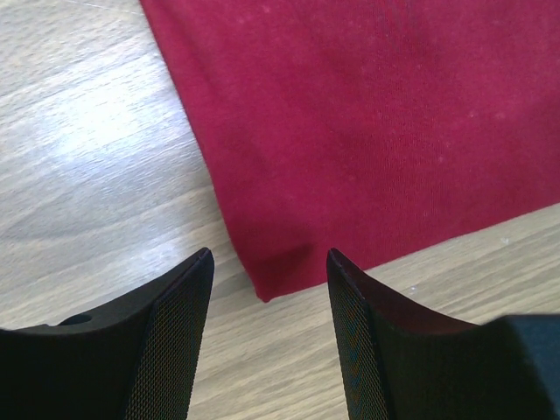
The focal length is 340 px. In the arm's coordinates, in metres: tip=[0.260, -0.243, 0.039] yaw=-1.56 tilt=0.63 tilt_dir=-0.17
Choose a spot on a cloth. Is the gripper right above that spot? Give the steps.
Cloth: pixel (378, 130)
Spot straight below the gripper: (264, 242)
Gap right in the picture ≈ 0.052 m
Gap up in the picture ≈ 0.052 m
Picture right, in the arm's axes = (cos(yaw), sin(yaw)) = (cos(-1.56), sin(-1.56)) = (0.011, -1.000)
Picture up, in the arm's axes = (-sin(yaw), cos(yaw)) = (1.000, 0.011)
Move = gap right * picture right + gap up * picture up = 0.052 * (0.011, -1.000) + 0.052 * (1.000, 0.011) = (0.053, -0.051) m
Goal = tip + move = (0.260, -0.243) + (0.053, -0.051) = (0.313, -0.294) m
Distance to move = sqrt(0.053^2 + (-0.051)^2) = 0.074 m
Lined up (within 0.02 m)? 0.074 >= 0.02, so no
